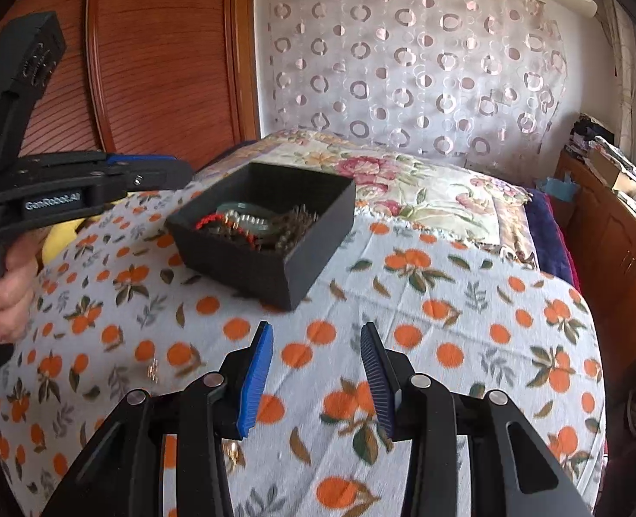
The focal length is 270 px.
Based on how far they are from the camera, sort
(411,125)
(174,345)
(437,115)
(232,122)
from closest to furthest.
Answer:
(174,345) < (232,122) < (437,115) < (411,125)

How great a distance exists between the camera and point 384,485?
10.3 cm

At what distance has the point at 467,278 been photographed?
0.218 meters

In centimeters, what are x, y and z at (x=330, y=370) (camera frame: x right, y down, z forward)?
(0.8, 7.3, 16.2)

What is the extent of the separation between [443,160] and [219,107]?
1.585 m

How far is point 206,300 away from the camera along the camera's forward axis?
20.7cm

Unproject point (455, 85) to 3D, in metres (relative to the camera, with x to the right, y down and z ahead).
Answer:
(0.948, -1.203, 1.369)

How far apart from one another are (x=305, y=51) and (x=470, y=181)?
160.7 centimetres

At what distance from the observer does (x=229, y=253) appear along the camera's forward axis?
18.1cm

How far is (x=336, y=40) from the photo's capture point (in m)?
1.472

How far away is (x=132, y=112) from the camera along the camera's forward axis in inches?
26.32

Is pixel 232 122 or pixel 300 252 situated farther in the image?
pixel 232 122

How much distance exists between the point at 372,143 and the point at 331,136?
0.737 meters

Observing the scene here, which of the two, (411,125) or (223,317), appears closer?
(223,317)

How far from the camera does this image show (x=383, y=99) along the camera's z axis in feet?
5.463

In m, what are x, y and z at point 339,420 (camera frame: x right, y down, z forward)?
(0.013, 0.096, 0.136)

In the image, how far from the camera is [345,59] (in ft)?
5.119

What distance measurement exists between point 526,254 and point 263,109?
223.3 centimetres

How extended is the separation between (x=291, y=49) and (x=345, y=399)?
2304 millimetres

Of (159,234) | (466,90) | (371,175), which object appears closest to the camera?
(159,234)

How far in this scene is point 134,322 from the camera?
0.187m

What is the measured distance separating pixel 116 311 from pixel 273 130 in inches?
90.83
